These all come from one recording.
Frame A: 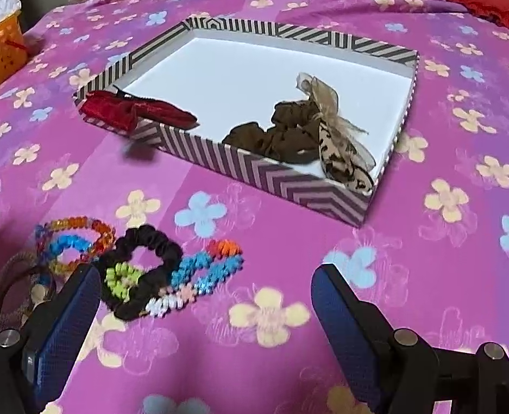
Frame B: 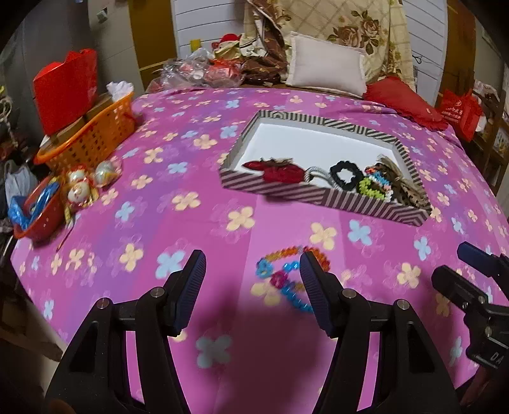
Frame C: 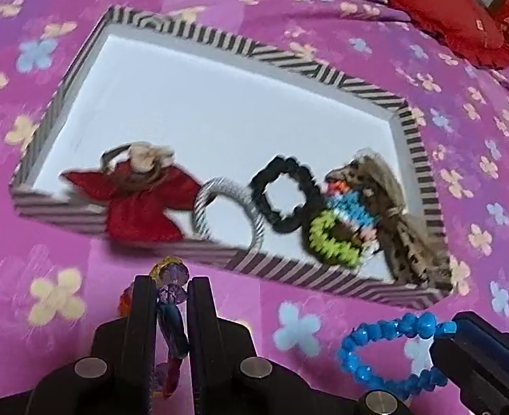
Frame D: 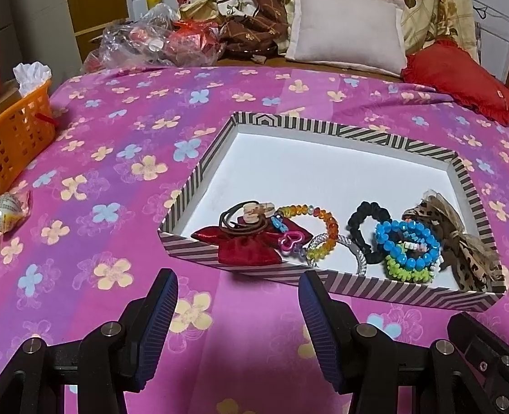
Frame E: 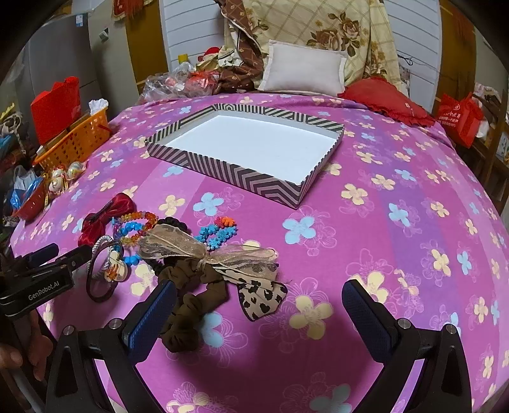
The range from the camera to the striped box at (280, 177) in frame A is 232 mm.
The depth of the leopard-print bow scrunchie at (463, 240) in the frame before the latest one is 218 mm.
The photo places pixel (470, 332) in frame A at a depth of 170 mm.
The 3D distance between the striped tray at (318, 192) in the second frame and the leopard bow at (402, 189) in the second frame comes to 154 mm.
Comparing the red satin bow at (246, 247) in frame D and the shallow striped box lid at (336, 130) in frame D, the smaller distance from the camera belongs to the red satin bow.
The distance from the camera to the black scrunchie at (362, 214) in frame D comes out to 274 mm.
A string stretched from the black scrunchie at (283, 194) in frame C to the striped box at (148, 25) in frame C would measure 210 mm.
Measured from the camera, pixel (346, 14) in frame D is 738 mm away.
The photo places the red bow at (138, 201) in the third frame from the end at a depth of 222 mm.
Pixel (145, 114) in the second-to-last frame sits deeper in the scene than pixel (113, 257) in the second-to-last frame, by 219 mm.
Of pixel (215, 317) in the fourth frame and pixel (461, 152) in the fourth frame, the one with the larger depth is pixel (461, 152) in the fourth frame.
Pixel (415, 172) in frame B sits 259 mm from the camera.
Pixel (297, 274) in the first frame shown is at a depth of 212 mm.
